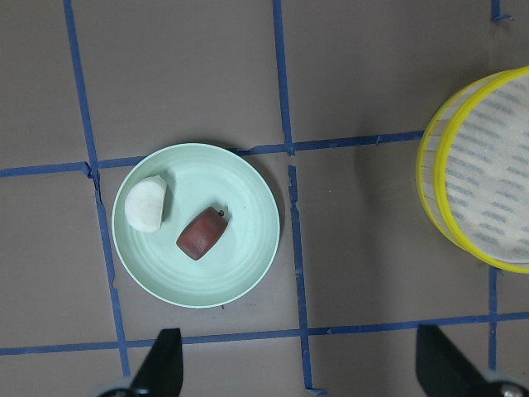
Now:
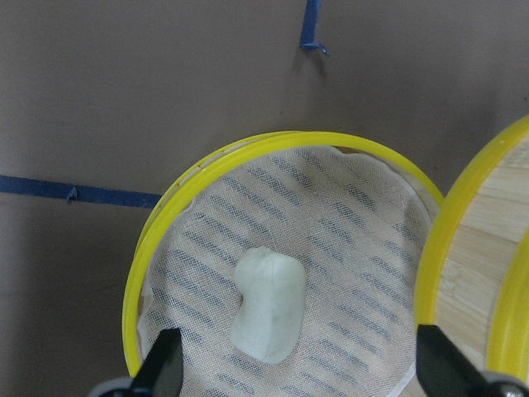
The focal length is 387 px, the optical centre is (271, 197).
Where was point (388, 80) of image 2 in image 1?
out of view
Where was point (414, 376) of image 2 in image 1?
out of view
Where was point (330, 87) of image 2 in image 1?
[516, 39]
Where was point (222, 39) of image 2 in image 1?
[446, 31]
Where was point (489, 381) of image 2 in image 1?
on the gripper
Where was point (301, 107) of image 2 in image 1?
[499, 56]
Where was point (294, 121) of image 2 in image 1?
[496, 66]
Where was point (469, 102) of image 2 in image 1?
out of view
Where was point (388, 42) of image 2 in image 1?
out of view
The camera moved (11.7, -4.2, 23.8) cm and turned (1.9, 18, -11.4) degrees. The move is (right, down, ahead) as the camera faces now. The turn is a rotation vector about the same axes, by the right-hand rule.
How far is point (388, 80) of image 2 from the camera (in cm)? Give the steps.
In image 1: out of view, so can't triangulate
Depth by eye ≈ 28.5 cm
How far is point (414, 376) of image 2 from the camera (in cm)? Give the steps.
In image 1: out of view, so can't triangulate
Depth by eye ≈ 28.8 cm
